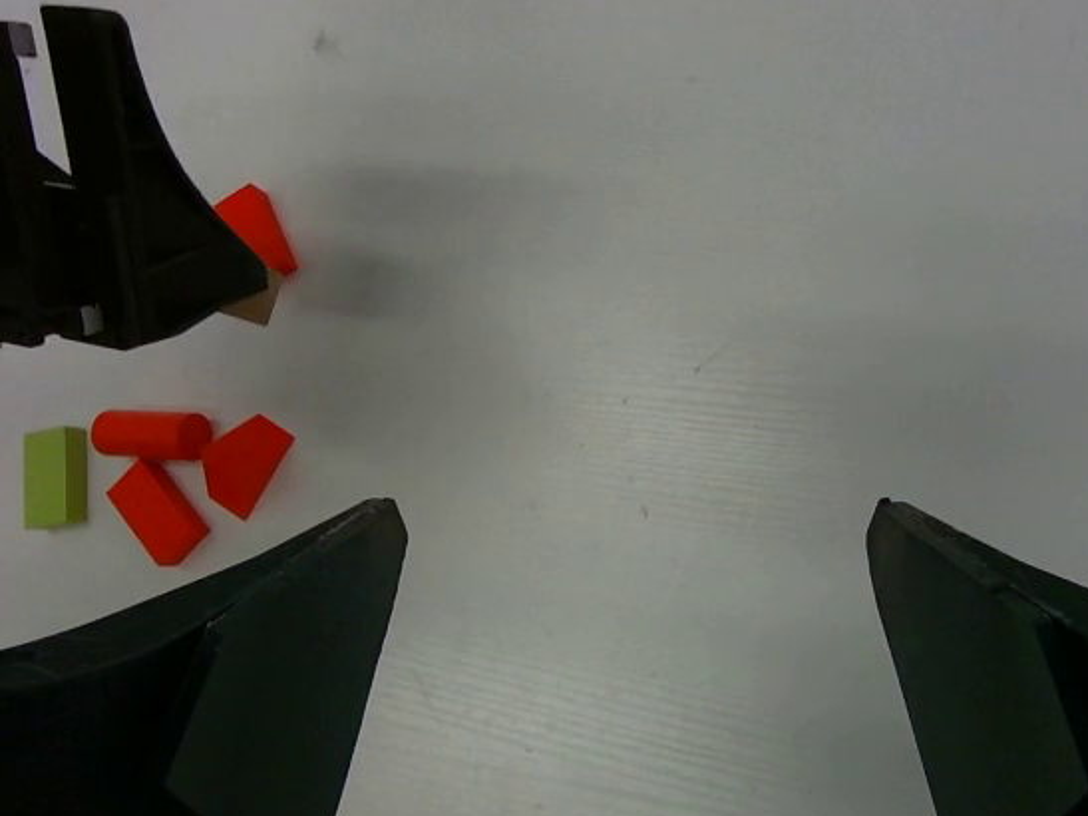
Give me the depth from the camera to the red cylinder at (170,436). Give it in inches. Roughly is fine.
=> Its depth is about 15 inches.
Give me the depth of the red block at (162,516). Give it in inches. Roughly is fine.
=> Its depth is about 15 inches.
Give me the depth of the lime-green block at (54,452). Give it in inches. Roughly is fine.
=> Its depth is about 16 inches.
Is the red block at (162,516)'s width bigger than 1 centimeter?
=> Yes
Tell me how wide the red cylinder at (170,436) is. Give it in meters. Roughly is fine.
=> About 0.02 meters across.
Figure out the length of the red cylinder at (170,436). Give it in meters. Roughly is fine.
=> I'd guess 0.06 meters.
